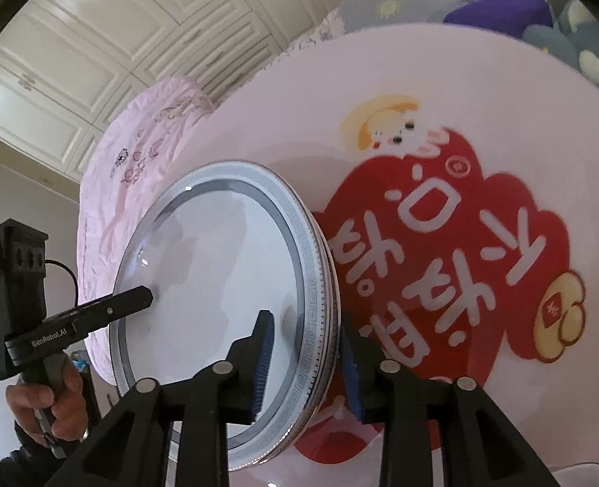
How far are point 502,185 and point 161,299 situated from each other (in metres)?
0.25

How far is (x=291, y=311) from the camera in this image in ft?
0.41

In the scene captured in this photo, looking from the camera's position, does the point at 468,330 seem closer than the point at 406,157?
Yes

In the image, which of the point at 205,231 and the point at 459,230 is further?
the point at 205,231

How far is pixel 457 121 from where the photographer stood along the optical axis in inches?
5.39

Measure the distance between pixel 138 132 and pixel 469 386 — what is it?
96.9 centimetres

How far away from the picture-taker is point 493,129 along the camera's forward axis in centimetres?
12.3

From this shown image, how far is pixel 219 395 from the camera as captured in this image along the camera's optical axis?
0.06m

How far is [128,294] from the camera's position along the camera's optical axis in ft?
0.56

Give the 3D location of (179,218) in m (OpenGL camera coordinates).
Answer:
(-0.093, 0.020, -0.185)

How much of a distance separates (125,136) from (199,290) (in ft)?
3.04

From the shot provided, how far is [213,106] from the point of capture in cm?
69.3

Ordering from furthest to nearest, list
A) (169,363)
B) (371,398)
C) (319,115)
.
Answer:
(319,115) > (169,363) > (371,398)

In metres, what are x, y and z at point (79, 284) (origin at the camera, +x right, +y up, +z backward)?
(-0.721, -0.127, -0.612)

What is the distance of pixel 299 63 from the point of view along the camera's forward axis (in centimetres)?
23.6

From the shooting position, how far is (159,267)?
0.19 m

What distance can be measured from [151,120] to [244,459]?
93.5 cm
